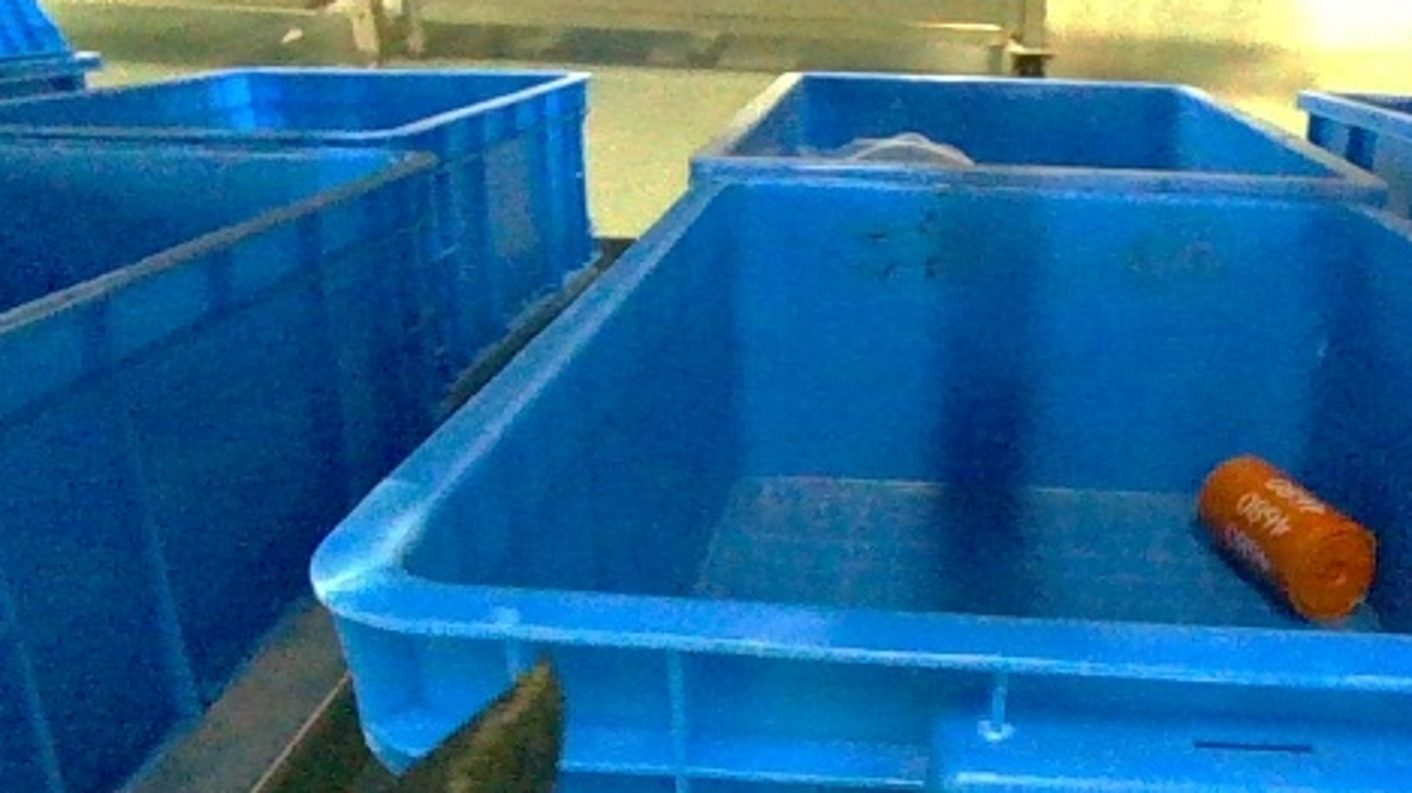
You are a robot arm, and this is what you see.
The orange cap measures 43 millimeters across.
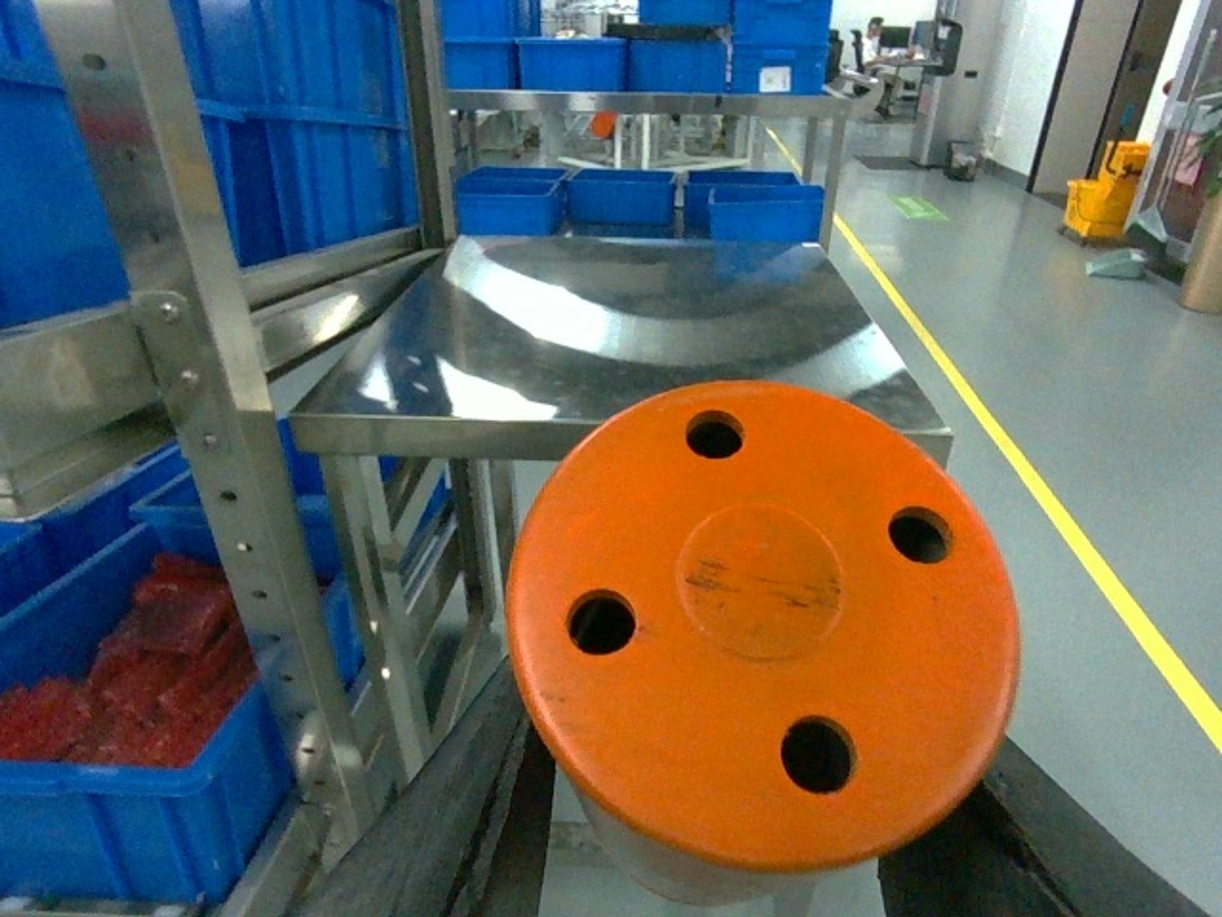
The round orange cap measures 44 millimeters across.
